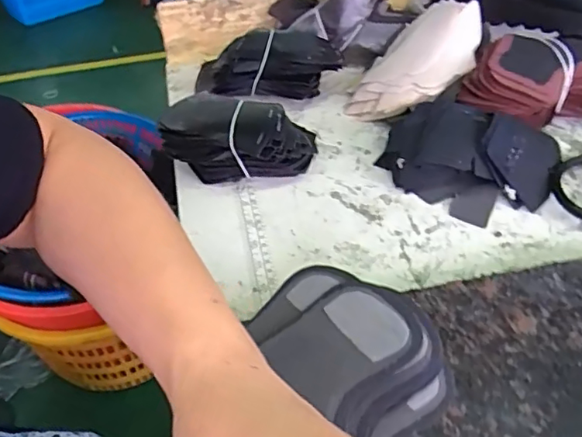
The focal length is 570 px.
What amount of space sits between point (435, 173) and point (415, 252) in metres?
0.090

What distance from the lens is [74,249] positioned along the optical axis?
0.964ft

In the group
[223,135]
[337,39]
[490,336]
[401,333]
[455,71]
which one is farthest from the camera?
[337,39]

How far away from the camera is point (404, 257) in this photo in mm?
491

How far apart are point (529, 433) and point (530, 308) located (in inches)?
3.93

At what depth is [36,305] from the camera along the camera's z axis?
38.28 inches

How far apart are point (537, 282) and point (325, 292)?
167 mm

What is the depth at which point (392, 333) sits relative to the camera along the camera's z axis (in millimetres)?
360

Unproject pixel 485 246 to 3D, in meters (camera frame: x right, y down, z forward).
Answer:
(0.168, 0.024, 0.499)

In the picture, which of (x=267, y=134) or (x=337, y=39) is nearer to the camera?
(x=267, y=134)

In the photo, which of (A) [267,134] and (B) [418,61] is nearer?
(A) [267,134]

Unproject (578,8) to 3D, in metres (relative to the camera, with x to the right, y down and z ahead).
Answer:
(0.298, -0.217, 0.603)

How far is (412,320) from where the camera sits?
36.8cm

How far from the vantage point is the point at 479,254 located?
19.41 inches

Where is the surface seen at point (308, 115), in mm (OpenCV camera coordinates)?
(20, -120, 664)

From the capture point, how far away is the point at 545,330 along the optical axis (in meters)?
0.407

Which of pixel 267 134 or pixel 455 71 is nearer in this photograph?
pixel 267 134

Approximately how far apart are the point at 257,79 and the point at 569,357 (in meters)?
0.436

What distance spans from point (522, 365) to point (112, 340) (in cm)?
90.2

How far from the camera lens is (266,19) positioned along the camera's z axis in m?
0.724

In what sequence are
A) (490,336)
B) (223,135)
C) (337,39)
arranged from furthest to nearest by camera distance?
(337,39)
(223,135)
(490,336)

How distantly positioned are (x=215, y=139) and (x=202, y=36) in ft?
0.878

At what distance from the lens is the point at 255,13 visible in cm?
72.7
